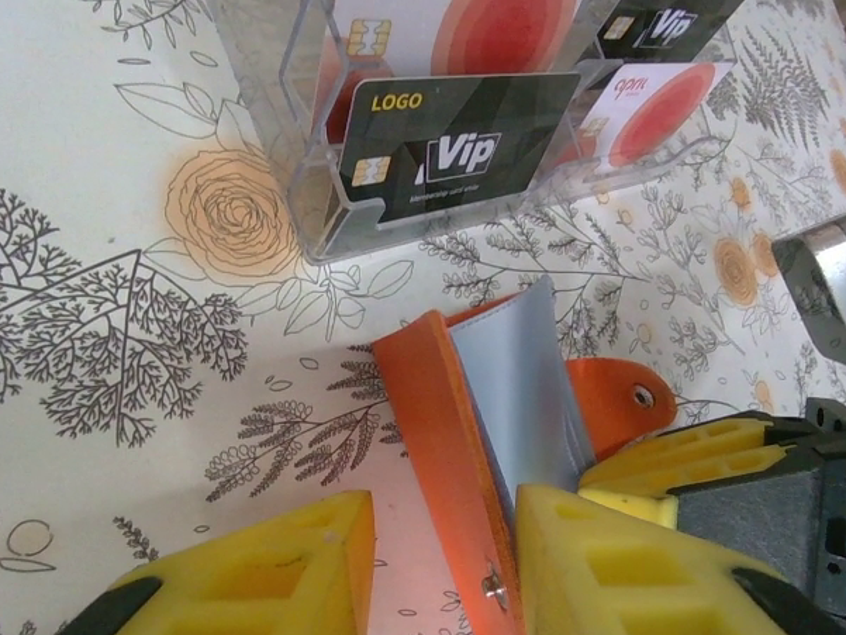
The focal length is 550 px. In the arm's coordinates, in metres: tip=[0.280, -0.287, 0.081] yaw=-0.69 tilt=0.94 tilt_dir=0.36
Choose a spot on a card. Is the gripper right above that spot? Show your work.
Card: at (432, 144)
Where the gripper would land: (309, 509)
Error right in the picture ≈ 0.016 m
Error up in the picture ≈ 0.098 m
Picture right, in the arm's axes = (cos(yaw), sin(yaw)) = (cos(-0.69), sin(-0.69)) = (0.771, -0.637)
Picture up, in the arm's axes = (-sin(yaw), cos(yaw)) = (0.637, 0.771)
Move = error right × picture right + error up × picture up = 0.016 × (0.771, -0.637) + 0.098 × (0.637, 0.771) = (0.075, 0.065) m
Goal = tip + move = (0.280, -0.287) + (0.075, 0.065) = (0.355, -0.222) m
Length of the move = √(0.075² + 0.065²) = 0.099 m
Lined up (within 0.02 m)? 0.099 ≥ 0.02, so no
